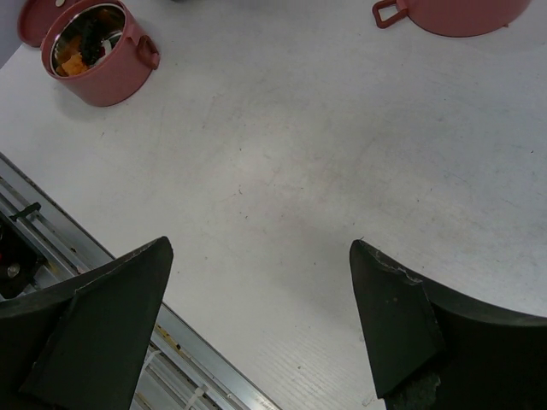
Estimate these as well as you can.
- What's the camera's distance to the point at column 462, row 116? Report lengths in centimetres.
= 35.8
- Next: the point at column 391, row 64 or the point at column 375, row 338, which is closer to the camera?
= point at column 375, row 338
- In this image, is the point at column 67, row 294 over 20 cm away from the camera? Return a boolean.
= false
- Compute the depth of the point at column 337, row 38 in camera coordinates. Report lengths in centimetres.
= 43.1
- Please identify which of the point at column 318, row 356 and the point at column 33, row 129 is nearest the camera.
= point at column 318, row 356
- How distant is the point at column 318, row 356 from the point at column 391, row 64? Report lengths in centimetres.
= 34.1
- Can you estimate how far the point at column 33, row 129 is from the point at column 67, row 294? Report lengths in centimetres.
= 58.2
